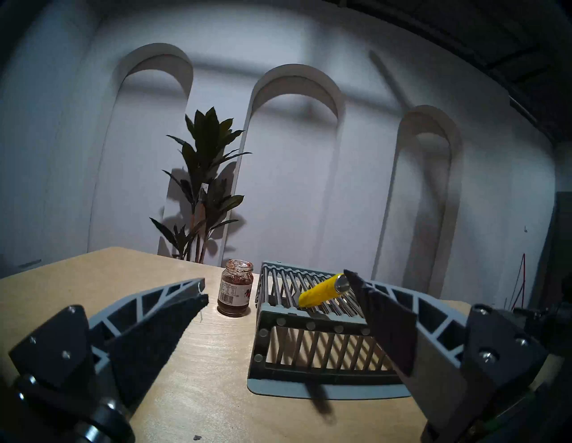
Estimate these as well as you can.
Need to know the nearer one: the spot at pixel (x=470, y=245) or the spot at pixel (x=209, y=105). spot at pixel (x=209, y=105)
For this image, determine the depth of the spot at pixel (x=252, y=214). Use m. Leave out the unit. 1.93
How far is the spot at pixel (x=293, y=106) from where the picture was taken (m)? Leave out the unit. 1.90
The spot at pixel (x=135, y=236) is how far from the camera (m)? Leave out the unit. 1.82
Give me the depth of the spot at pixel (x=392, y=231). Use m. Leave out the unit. 2.04
